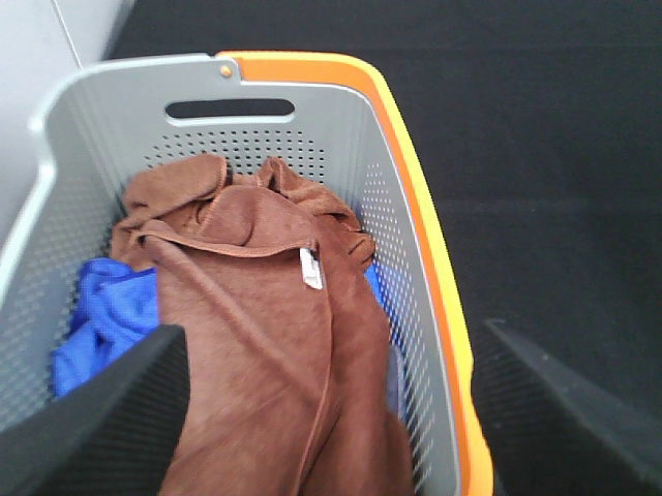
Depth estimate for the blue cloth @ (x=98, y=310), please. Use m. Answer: Around 0.389 m.
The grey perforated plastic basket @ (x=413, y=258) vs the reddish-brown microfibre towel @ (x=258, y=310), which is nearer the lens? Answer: the grey perforated plastic basket
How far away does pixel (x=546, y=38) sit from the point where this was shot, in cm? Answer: Looks like 81.1 cm.
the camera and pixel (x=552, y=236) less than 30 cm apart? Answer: no
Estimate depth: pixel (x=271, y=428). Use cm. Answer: It's about 31.4 cm away.
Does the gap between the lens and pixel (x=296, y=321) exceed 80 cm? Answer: no
